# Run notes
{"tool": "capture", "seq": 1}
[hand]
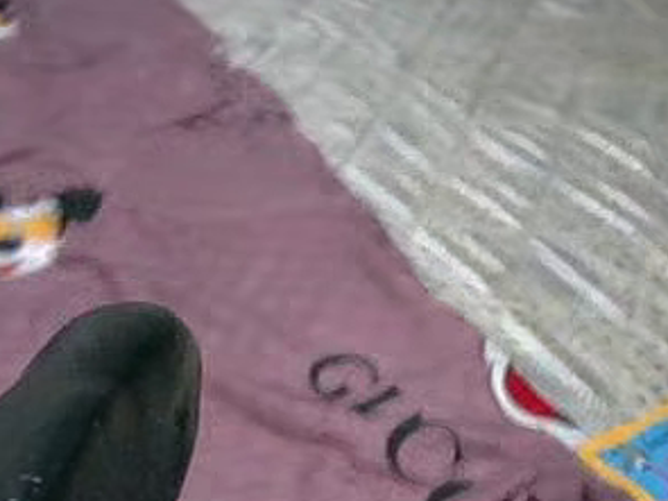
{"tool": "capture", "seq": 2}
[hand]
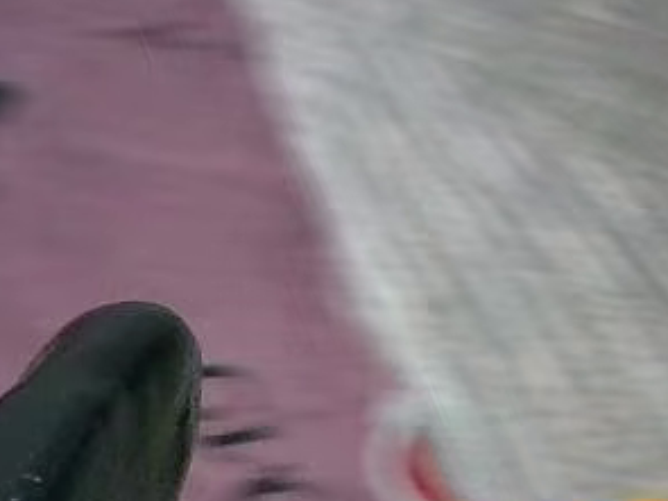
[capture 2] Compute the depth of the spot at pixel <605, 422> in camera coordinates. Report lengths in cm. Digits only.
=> 54.5
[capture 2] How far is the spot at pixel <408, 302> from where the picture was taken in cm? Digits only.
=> 61.1
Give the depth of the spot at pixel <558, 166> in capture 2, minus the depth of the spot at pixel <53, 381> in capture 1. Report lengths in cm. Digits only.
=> 67.5
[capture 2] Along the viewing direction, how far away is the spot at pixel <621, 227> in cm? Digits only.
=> 70.1
